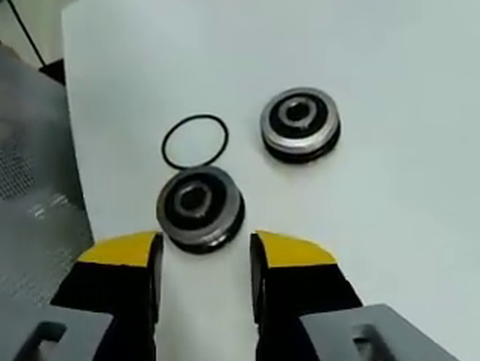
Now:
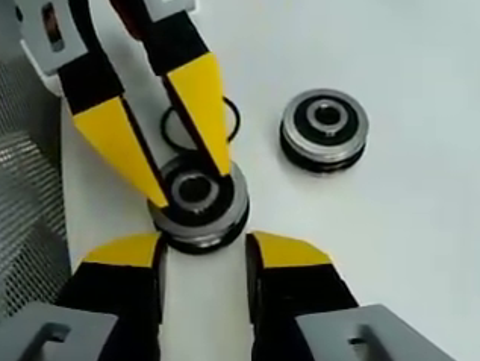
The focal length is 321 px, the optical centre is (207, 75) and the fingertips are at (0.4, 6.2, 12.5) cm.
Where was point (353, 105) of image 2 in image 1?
[321, 96]
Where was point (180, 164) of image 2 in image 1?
[180, 179]
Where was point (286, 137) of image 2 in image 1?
[266, 138]
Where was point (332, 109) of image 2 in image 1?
[301, 105]
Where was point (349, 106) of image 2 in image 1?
[317, 99]
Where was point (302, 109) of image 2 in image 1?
[275, 111]
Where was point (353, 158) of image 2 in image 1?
[329, 144]
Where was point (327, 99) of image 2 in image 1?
[297, 97]
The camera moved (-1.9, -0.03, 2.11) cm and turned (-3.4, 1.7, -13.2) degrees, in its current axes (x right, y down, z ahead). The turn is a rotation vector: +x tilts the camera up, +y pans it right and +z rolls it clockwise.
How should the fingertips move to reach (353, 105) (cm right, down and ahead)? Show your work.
Same point in image 1: (321, 96)
Lens distortion: too large to triangulate
Depth by eye ≈ 14.3 cm
Right of the camera ≈ 7.1 cm
Down from the camera ≈ 1.4 cm
From the fingertips = (right, down, depth) - fingertips = (7.1, 1.4, 14.3) - (0.4, 6.2, 12.5) = (6.7, -4.8, 1.8) cm
Would closing now pinch that exact spot? no
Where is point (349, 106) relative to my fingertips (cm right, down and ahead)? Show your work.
Same point in image 1: (317, 99)
Lens distortion: too large to triangulate
Depth by eye ≈ 14.3 cm
Right of the camera ≈ 6.8 cm
Down from the camera ≈ 1.5 cm
From the fingertips = (right, down, depth) - fingertips = (6.8, 1.5, 14.3) - (0.4, 6.2, 12.5) = (6.4, -4.7, 1.8) cm
Would closing now pinch that exact spot? no
